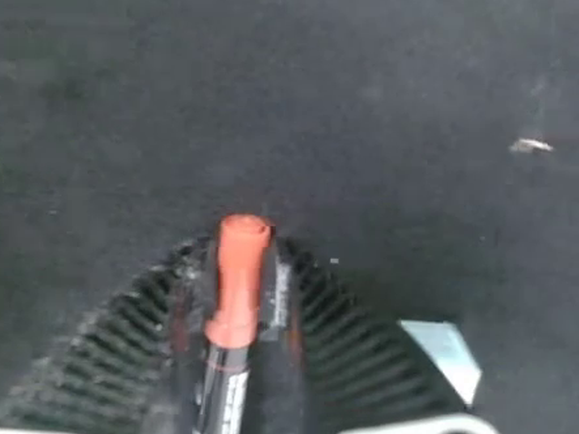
1. Say the depth of the orange-red cap located at (235, 284). Report lengths in mm. Leave out the unit.
122
2. Say the depth of the spot at (519, 366). Report lengths in mm. Leave out the unit.
137
3. Say the depth of the spot at (335, 256). Report lengths in mm. Leave out the unit.
123
4. Say the depth of the spot at (369, 271). Report lengths in mm. Leave out the unit.
125
